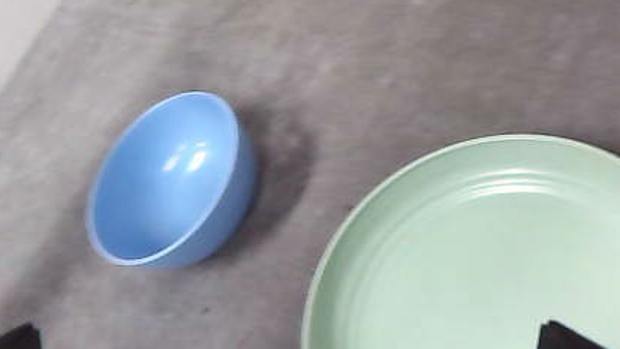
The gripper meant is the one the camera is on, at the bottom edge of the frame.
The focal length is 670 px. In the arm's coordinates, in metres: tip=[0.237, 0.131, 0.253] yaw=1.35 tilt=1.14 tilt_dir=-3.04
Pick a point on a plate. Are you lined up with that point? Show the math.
Plate: pixel (514, 331)
Spot straight below the gripper: below the image
Gap right in the image ≈ -0.017 m
Gap up in the image ≈ 0.096 m
Image right, in the arm's axes = (cos(yaw), sin(yaw)) = (cos(1.35), sin(1.35)) = (0.219, 0.976)
Image up, in the arm's axes = (-sin(yaw), cos(yaw)) = (-0.976, 0.219)
Move = gap right × image right + gap up × image up = -0.017 × (0.219, 0.976) + 0.096 × (-0.976, 0.219) = (-0.097, 0.004) m
Target = tip + move = (0.237, 0.131) + (-0.097, 0.004) = (0.140, 0.135) m
Distance to move = √((-0.097)² + 0.004²) = 0.097 m
Lined up (within 0.02 m)? 0.097 ≥ 0.02, so no
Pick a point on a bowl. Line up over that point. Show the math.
Bowl: pixel (169, 181)
Spot straight below the gripper: below the image
Gap right in the image ≈ -0.248 m
Gap up in the image ≈ 0.273 m
Image right, in the arm's axes = (cos(yaw), sin(yaw)) = (cos(1.35), sin(1.35)) = (0.219, 0.976)
Image up, in the arm's axes = (-sin(yaw), cos(yaw)) = (-0.976, 0.219)
Move = gap right × image right + gap up × image up = -0.248 × (0.219, 0.976) + 0.273 × (-0.976, 0.219) = (-0.321, -0.182) m
Target = tip + move = (0.237, 0.131) + (-0.321, -0.182) = (-0.084, -0.051) m
Distance to move = √((-0.321)² + (-0.182)²) = 0.369 m
Lined up already (within 0.02 m)? 0.369 ≥ 0.02, so no
